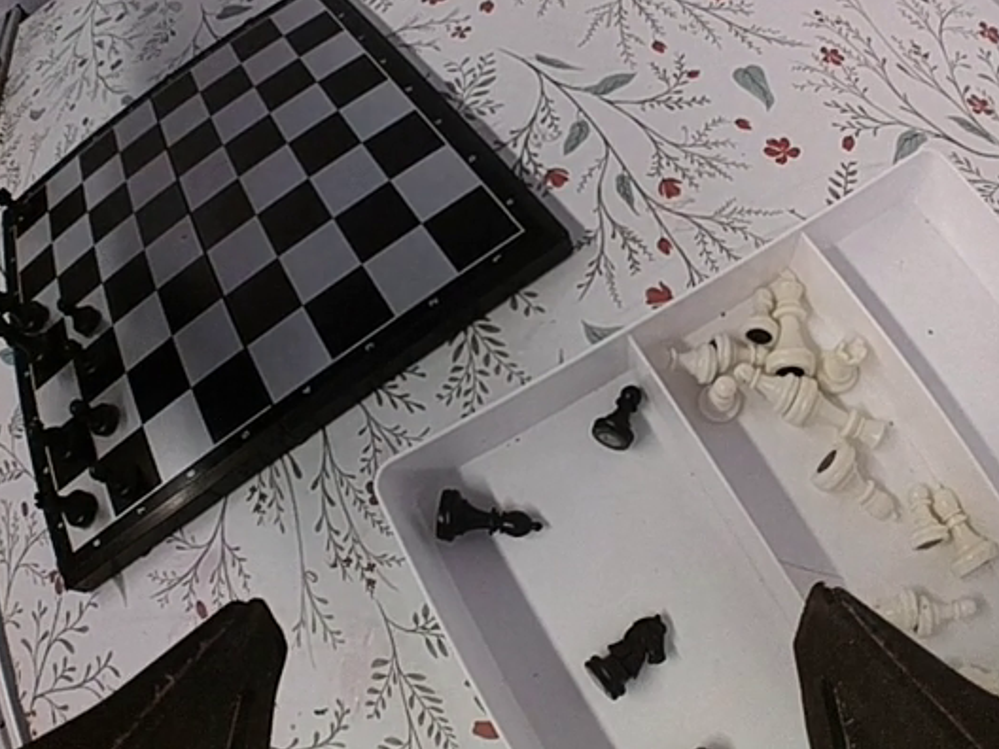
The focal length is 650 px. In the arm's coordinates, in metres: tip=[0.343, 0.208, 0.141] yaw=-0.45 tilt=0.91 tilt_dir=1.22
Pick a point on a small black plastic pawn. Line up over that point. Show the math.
Small black plastic pawn: at (613, 432)
Going straight down, the gripper lands at: (583, 620)
Error right in the picture ≈ 0.015 m
Error up in the picture ≈ 0.066 m
Picture right, in the arm's axes = (cos(yaw), sin(yaw)) = (cos(-0.45), sin(-0.45)) = (0.900, -0.435)
Picture up, in the arm's axes = (-sin(yaw), cos(yaw)) = (0.435, 0.900)
Move = error right × picture right + error up × picture up = 0.015 × (0.900, -0.435) + 0.066 × (0.435, 0.900) = (0.042, 0.053) m
Target = tip + move = (0.343, 0.208) + (0.042, 0.053) = (0.385, 0.261) m
Length of the move = √(0.042² + 0.053²) = 0.068 m
Lined up already (within 0.02 m)? 0.068 ≥ 0.02, so no
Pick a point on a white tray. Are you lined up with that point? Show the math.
White tray: at (702, 526)
Going straight down, the gripper lands at: (583, 620)
Error right in the picture ≈ 0.045 m
Error up in the picture ≈ 0.031 m
Picture right, in the arm's axes = (cos(yaw), sin(yaw)) = (cos(-0.45), sin(-0.45)) = (0.900, -0.435)
Picture up, in the arm's axes = (-sin(yaw), cos(yaw)) = (0.435, 0.900)
Move = error right × picture right + error up × picture up = 0.045 × (0.900, -0.435) + 0.031 × (0.435, 0.900) = (0.054, 0.008) m
Target = tip + move = (0.343, 0.208) + (0.054, 0.008) = (0.397, 0.216) m
Length of the move = √(0.054² + 0.008²) = 0.055 m
Lined up (within 0.02 m)? 0.055 ≥ 0.02, so no
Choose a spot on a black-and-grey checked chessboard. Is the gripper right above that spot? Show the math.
Black-and-grey checked chessboard: at (290, 220)
Going straight down, the gripper lands at: (583, 620)
Error right in the picture ≈ -0.127 m
Error up in the picture ≈ 0.174 m
Picture right, in the arm's axes = (cos(yaw), sin(yaw)) = (cos(-0.45), sin(-0.45)) = (0.900, -0.435)
Picture up, in the arm's axes = (-sin(yaw), cos(yaw)) = (0.435, 0.900)
Move = error right × picture right + error up × picture up = -0.127 × (0.900, -0.435) + 0.174 × (0.435, 0.900) = (-0.039, 0.212) m
Target = tip + move = (0.343, 0.208) + (-0.039, 0.212) = (0.304, 0.420) m
Length of the move = √((-0.039)² + 0.212²) = 0.216 m
Lined up (within 0.02 m)? 0.216 ≥ 0.02, so no
